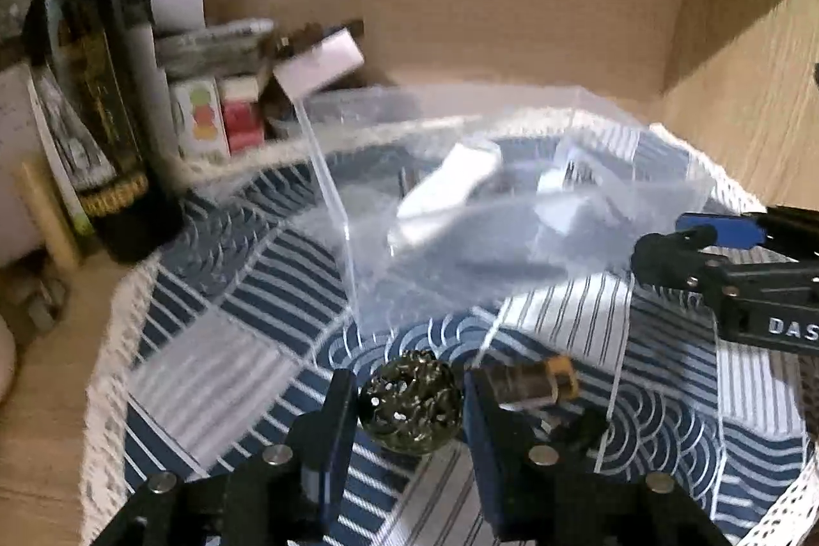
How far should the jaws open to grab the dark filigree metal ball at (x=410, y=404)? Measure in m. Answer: Just about 0.034 metres.
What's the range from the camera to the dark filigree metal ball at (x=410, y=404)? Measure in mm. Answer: Depth: 121 millimetres.
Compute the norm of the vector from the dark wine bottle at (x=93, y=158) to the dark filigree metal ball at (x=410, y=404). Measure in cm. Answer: About 23.0 centimetres apart.
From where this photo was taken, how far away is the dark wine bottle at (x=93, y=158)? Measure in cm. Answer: The depth is 17.1 centimetres.
